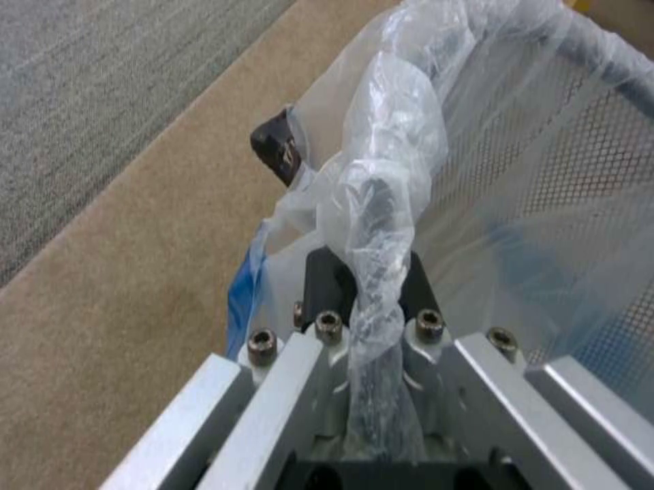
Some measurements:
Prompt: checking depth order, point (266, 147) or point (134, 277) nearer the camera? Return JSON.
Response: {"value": "point (266, 147)"}

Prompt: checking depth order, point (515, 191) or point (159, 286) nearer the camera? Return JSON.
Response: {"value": "point (515, 191)"}

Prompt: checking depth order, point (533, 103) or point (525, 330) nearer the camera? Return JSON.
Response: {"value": "point (533, 103)"}

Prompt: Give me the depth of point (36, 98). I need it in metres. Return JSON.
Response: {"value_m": 0.509}

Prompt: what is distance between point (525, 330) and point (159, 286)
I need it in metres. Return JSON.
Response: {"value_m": 0.373}

